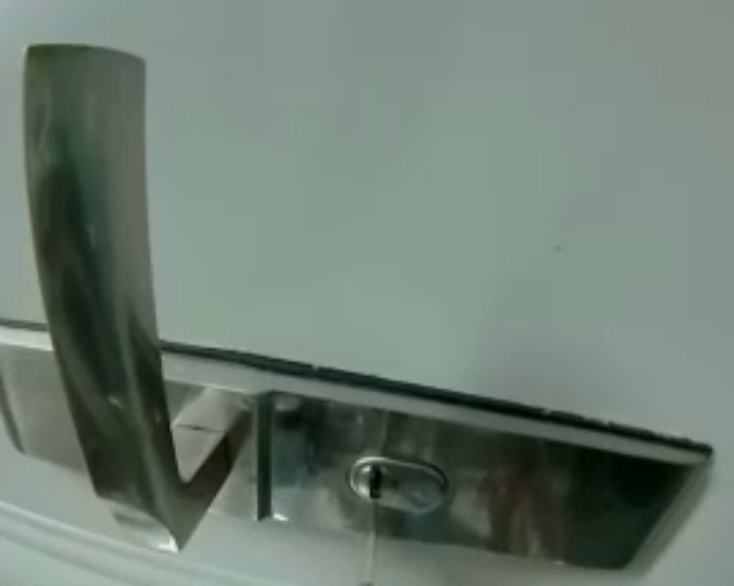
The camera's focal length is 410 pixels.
How far from the camera would you say the spot at pixel <590, 499> is?
=> about 13.6cm
what depth is the spot at pixel <644, 354> at
=> about 13.4cm
which of the spot at pixel <250, 543> and the spot at pixel <439, 346> does the camera see from farther away
=> the spot at pixel <250, 543>
Give me the direct distance from the spot at pixel <250, 543> to the spot at pixel <590, 499>.
=> about 15.9cm
Range to the spot at pixel <173, 88>?
=> about 13.4cm
Q: distance between the spot at pixel <173, 88> and the spot at pixel <209, 97>?
=> about 1.4cm
What distance separates the spot at pixel <209, 97> from the camera?
=> about 13.3cm
How far does the spot at pixel <313, 510> lie from the point of view of this shot?
=> about 14.7cm
